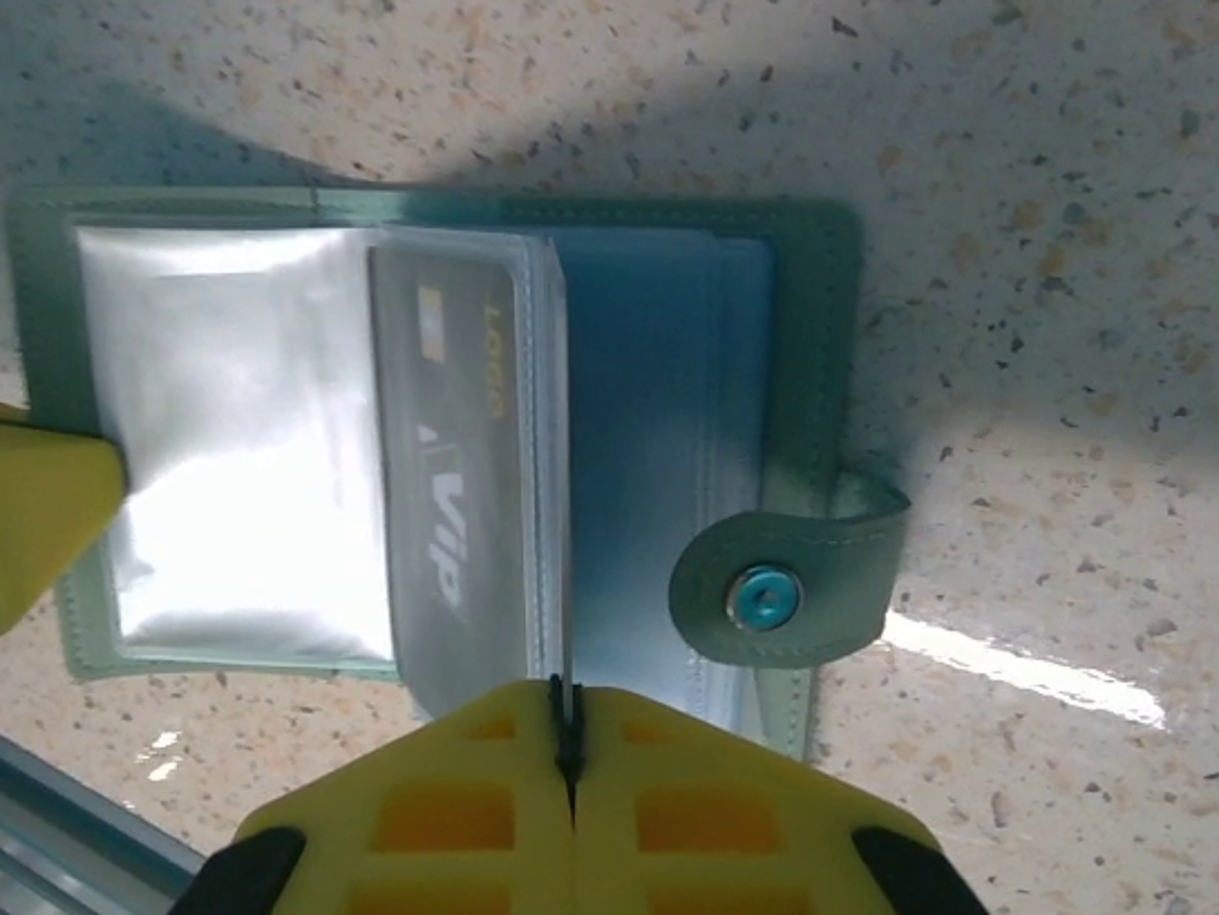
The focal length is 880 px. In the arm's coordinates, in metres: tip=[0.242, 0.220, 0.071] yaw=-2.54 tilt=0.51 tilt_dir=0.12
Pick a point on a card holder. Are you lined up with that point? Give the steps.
Card holder: pixel (806, 309)
Spot straight below the gripper: (696, 586)
Error right in the image ≈ 0.009 m
Error up in the image ≈ 0.038 m
Image right, in the arm's axes = (cos(yaw), sin(yaw)) = (cos(-2.54), sin(-2.54)) = (-0.824, -0.566)
Image up, in the arm's axes = (-sin(yaw), cos(yaw)) = (0.566, -0.824)
Move = error right × image right + error up × image up = 0.009 × (-0.824, -0.566) + 0.038 × (0.566, -0.824) = (0.014, -0.036) m
New position = tip + move = (0.242, 0.220) + (0.014, -0.036) = (0.256, 0.184) m
Length of the move = √(0.014² + (-0.036)²) = 0.039 m
Lined up (within 0.02 m)? 0.039 ≥ 0.02, so no
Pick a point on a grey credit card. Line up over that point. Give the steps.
Grey credit card: pixel (448, 466)
Spot straight below the gripper: (696, 586)
Error right in the image ≈ -0.045 m
Error up in the image ≈ 0.011 m
Image right, in the arm's axes = (cos(yaw), sin(yaw)) = (cos(-2.54), sin(-2.54)) = (-0.824, -0.566)
Image up, in the arm's axes = (-sin(yaw), cos(yaw)) = (0.566, -0.824)
Move = error right × image right + error up × image up = -0.045 × (-0.824, -0.566) + 0.011 × (0.566, -0.824) = (0.043, 0.016) m
New position = tip + move = (0.242, 0.220) + (0.043, 0.016) = (0.285, 0.236) m
Length of the move = √(0.043² + 0.016²) = 0.046 m
Lined up to begin with (within 0.02 m)? 0.046 ≥ 0.02, so no
